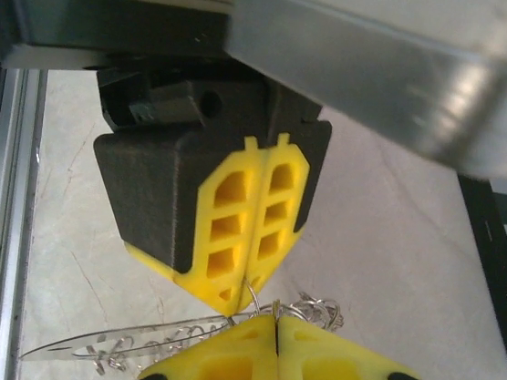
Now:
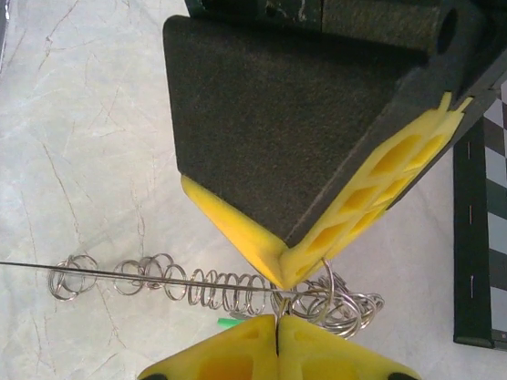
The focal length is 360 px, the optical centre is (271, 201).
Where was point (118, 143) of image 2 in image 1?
hidden
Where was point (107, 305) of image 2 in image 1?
out of view
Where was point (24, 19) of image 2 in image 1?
[50, 159]
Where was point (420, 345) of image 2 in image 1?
[470, 379]
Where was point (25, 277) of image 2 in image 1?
[66, 368]
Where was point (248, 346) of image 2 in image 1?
on the gripper
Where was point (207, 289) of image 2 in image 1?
hidden
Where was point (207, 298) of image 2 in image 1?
hidden
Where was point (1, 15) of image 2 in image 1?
[34, 161]
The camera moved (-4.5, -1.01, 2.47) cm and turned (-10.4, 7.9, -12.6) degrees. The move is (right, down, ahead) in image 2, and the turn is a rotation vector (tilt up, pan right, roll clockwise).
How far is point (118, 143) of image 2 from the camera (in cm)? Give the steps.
Match in image 1: hidden, so can't triangulate
Estimated depth ≈ 24.8 cm
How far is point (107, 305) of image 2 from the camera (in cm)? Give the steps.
Match in image 1: out of view, so can't triangulate
Estimated depth ≈ 22.5 cm
